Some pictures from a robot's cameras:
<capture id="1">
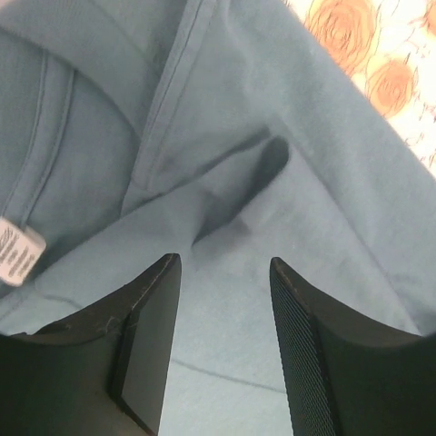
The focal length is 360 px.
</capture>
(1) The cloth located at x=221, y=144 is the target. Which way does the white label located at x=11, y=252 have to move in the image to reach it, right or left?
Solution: right
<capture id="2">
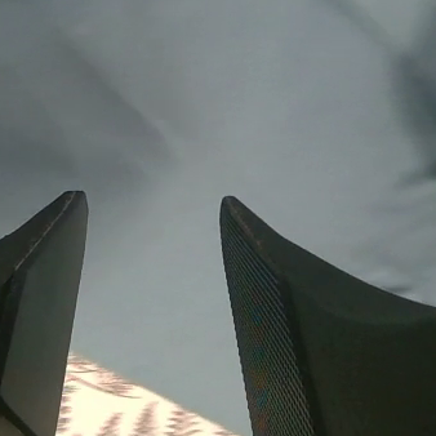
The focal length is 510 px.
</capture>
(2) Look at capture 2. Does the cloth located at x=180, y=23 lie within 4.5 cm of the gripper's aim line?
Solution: yes
